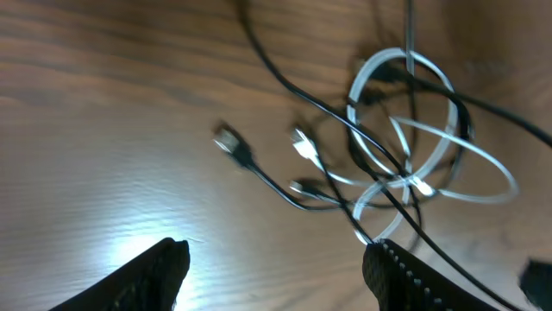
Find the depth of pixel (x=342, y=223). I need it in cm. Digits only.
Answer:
28.0
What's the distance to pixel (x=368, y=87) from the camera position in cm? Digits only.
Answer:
26.2
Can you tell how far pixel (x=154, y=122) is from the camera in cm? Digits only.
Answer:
19.3
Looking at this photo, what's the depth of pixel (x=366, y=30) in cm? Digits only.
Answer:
25.0
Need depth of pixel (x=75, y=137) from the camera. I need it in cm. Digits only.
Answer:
17.6
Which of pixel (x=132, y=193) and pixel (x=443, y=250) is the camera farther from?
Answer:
pixel (x=443, y=250)
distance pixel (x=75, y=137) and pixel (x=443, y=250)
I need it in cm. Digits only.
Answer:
41.0
